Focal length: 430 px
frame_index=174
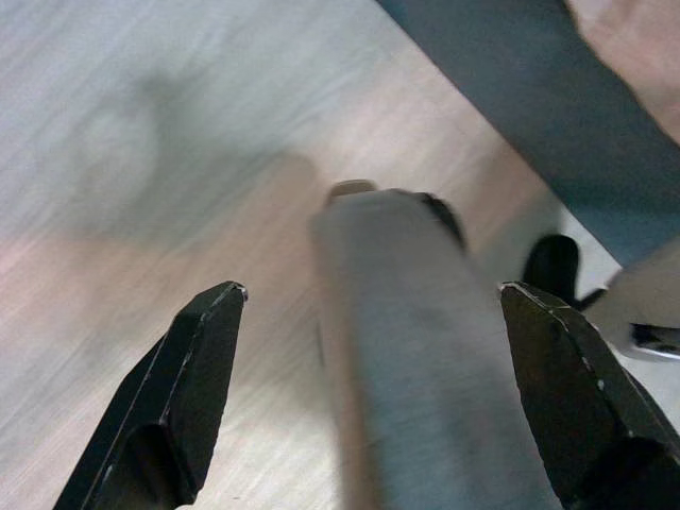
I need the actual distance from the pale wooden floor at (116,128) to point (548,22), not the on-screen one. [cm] 43.9
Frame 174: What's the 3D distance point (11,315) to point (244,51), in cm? 39.4
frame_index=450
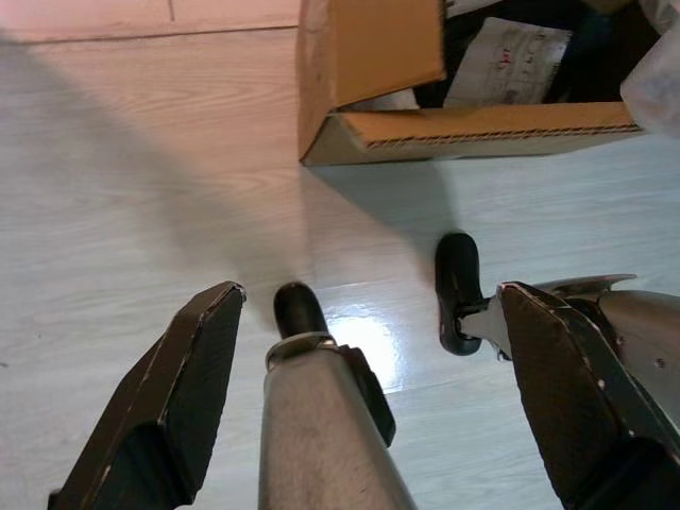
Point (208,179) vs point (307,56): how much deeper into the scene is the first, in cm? 14.9
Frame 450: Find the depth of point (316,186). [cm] 63.9
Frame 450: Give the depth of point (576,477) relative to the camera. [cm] 7.7
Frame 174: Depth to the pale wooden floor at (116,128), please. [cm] 47.6
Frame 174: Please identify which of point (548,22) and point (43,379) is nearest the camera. point (548,22)
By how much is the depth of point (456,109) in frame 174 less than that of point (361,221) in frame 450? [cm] 13.0
